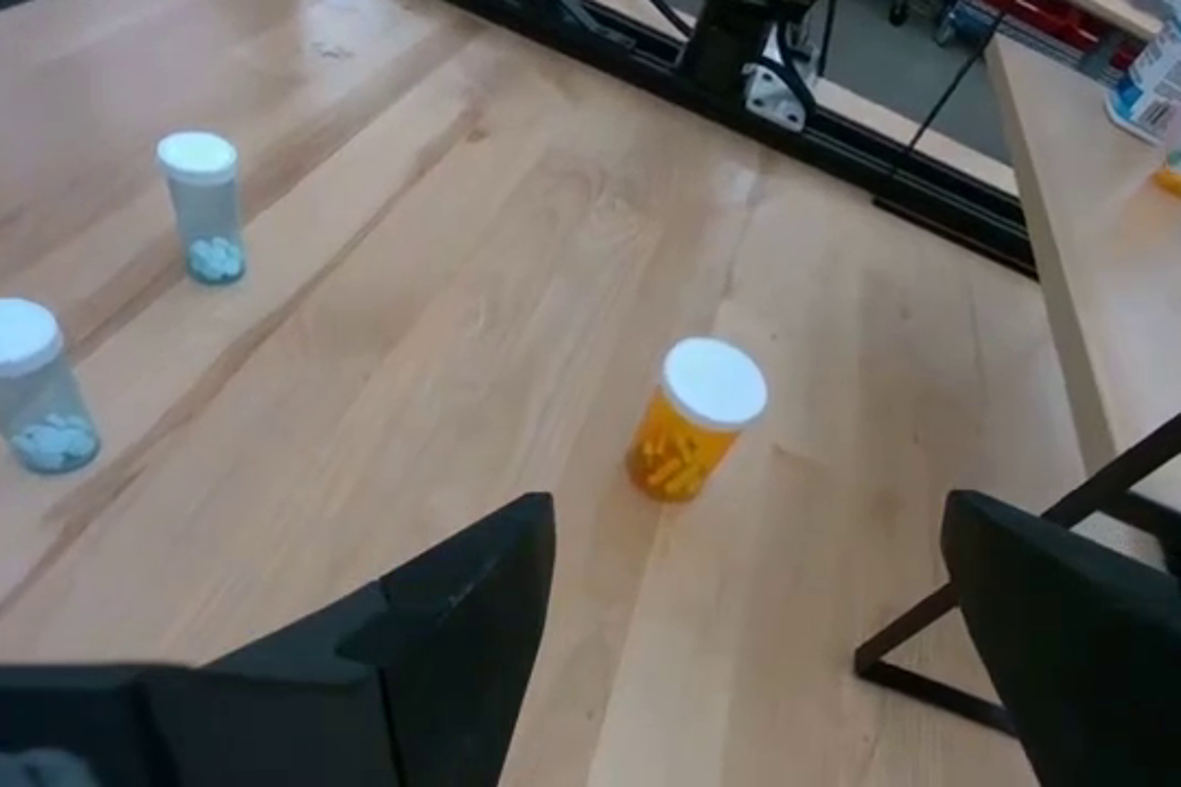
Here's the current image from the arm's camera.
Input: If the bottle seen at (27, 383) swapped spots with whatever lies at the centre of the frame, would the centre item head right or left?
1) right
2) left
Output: 2) left
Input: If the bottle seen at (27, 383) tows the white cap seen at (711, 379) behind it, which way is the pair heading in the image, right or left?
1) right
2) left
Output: 2) left
